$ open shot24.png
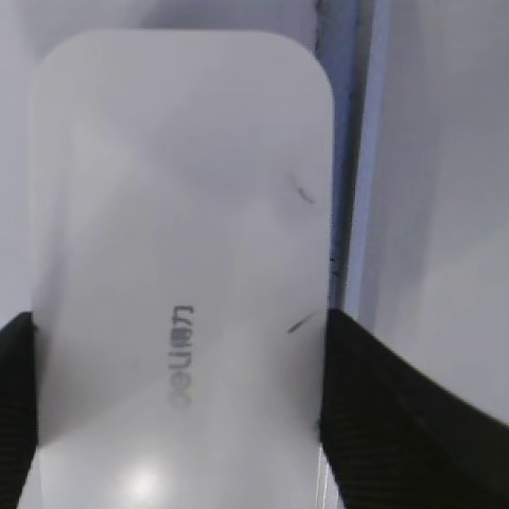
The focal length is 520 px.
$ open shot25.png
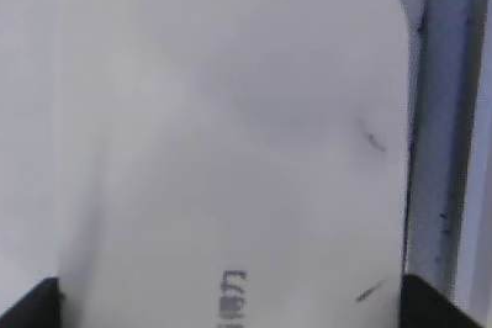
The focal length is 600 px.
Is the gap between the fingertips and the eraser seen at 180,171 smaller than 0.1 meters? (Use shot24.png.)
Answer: Yep.
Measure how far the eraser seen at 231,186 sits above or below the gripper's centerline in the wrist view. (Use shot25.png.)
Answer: 0.031 meters up.
